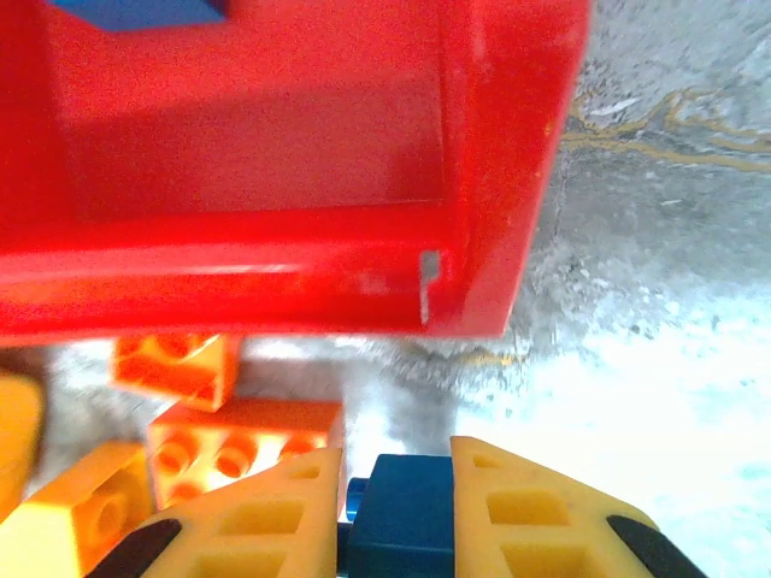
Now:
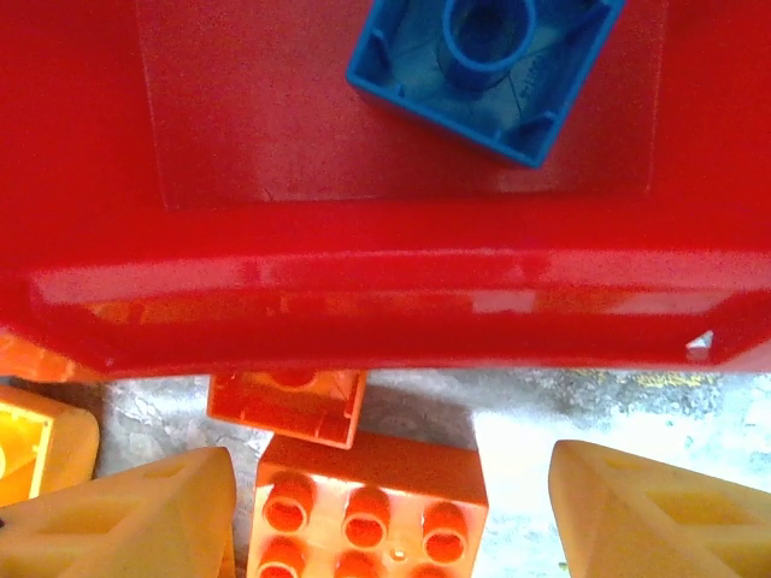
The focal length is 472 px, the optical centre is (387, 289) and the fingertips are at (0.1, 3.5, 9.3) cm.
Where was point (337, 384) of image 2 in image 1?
[211, 358]
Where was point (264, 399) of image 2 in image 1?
[155, 370]
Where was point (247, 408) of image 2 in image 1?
[141, 377]
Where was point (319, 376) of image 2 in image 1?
[195, 351]
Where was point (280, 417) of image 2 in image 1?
[165, 383]
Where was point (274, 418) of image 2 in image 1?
[160, 384]
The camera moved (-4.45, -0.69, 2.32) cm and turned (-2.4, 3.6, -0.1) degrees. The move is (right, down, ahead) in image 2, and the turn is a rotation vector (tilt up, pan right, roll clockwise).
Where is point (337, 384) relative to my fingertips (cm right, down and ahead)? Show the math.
Same point in image 1: (211, 358)
Lens distortion: small
Without the rotation = (211, 358) rotated by (2.4, -3.6, 0.1) degrees = (177, 339)
Parallax in x = 177 - 337 = -160 px
Pixels from centre = 177 - 387 = -210 px
Depth = (focal length * move right - pixels from centre * move ahead) / parallax = (472 * (-4.45) - (-210) * 2.32) / (-160) = (-2100.4 - (-487.2)) / (-160) = -1613.2 / (-160) = 10.1 cm
Right of the camera = (x - centre x) * depth / focal length = (337 - 387) * 10.1 / 472 = -1.1 cm
Down from the camera = (y - centre y) * depth / focal length = (384 - 289) * 10.1 / 472 = 2.0 cm
Offset = (right, down, depth) - fingertips = (-1.1, 2.0, 10.1) - (0.1, 3.5, 9.3) = (-1.2, -1.5, 0.8) cm
Would the fingertips close on that exact spot? maybe
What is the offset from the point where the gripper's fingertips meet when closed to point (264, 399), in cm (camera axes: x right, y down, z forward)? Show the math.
Same point in image 1: (155, 370)
Lens distortion: small
Without the rotation = (155, 370) rotated by (2.4, -3.6, 0.1) degrees = (118, 352)
Parallax in x = 118 - 264 = -146 px
Pixels from centre = 118 - 387 = -269 px
Depth = (focal length * move right - pixels from centre * move ahead) / parallax = (472 * (-4.45) - (-269) * 2.32) / (-146) = (-2100.4 - (-624.08)) / (-146) = -1476.32 / (-146) = 10.1 cm
Right of the camera = (x - centre x) * depth / focal length = (264 - 387) * 10.1 / 472 = -2.6 cm
Down from the camera = (y - centre y) * depth / focal length = (399 - 289) * 10.1 / 472 = 2.4 cm
Offset = (right, down, depth) - fingertips = (-2.6, 2.4, 10.1) - (0.1, 3.5, 9.3) = (-2.7, -1.1, 0.8) cm
Would the fingertips close on that exact spot? maybe
